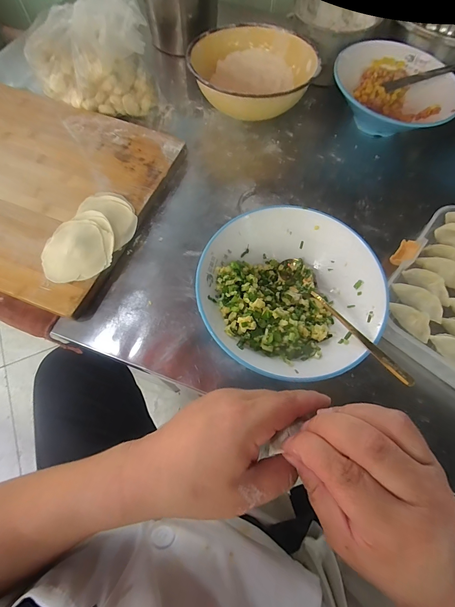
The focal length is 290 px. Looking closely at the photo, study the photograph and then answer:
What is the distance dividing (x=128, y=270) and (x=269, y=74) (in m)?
0.452

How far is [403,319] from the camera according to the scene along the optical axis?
0.354 metres

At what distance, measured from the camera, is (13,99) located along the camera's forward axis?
0.488 meters

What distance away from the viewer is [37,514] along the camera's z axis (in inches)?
8.06

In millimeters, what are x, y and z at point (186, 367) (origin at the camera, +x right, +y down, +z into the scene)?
(-48, 75, 342)

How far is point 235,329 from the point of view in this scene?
11.89 inches

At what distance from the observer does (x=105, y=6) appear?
0.434 m

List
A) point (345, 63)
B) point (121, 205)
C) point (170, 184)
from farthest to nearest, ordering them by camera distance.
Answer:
point (345, 63) → point (170, 184) → point (121, 205)

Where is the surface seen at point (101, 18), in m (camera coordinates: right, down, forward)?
(-0.187, -0.421, 0.432)

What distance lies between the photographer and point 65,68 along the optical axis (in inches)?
18.51

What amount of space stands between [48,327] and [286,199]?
0.369 meters

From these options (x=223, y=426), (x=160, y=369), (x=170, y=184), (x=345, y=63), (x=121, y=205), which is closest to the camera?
(x=223, y=426)

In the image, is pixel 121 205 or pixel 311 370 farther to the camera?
pixel 121 205

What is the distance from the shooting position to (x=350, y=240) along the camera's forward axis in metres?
0.337

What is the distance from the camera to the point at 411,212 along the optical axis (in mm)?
445

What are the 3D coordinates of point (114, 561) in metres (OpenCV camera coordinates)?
(-0.092, 0.209, 0.237)

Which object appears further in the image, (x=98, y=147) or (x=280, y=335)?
(x=98, y=147)

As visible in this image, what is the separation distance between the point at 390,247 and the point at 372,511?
344 millimetres

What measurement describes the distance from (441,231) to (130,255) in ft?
1.412

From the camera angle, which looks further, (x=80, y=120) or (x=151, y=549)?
(x=80, y=120)

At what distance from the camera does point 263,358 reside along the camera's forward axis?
289 mm

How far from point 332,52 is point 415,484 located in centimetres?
63.8

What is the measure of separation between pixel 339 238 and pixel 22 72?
0.648 m
